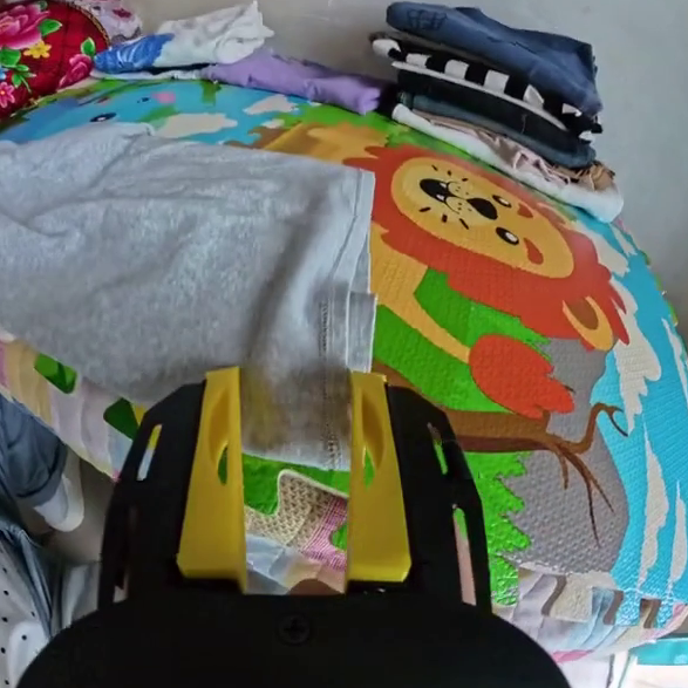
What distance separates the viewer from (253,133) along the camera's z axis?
48.0 centimetres

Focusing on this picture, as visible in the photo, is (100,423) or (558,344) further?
(558,344)

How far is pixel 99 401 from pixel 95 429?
3.2cm

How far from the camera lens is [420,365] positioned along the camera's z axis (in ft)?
0.866

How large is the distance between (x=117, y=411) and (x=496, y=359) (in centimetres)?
31.7

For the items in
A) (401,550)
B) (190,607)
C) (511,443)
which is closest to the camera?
(190,607)

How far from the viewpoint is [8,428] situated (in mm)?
426

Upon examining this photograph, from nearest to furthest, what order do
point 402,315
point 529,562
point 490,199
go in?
1. point 529,562
2. point 402,315
3. point 490,199

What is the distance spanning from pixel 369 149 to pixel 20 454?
3.032 feet

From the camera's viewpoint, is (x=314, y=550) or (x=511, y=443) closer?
(x=314, y=550)

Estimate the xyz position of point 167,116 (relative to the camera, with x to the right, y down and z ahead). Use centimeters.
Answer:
(-31.9, -45.0, 49.6)

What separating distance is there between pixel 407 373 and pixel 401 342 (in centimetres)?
2.9

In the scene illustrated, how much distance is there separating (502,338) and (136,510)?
1.052 ft

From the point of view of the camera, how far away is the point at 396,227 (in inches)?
14.63

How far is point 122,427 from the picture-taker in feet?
0.645

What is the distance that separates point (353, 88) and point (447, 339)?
0.659 meters

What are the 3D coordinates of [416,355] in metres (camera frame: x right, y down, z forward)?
(0.060, 0.009, 0.269)

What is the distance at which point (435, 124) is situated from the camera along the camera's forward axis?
0.629 metres

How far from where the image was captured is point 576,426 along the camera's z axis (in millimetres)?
267

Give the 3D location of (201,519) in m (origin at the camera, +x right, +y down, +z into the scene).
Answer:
(-0.030, 0.038, 0.060)

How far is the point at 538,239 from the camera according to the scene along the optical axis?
0.453m

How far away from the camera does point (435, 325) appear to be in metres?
0.294

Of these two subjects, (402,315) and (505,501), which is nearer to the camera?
(505,501)
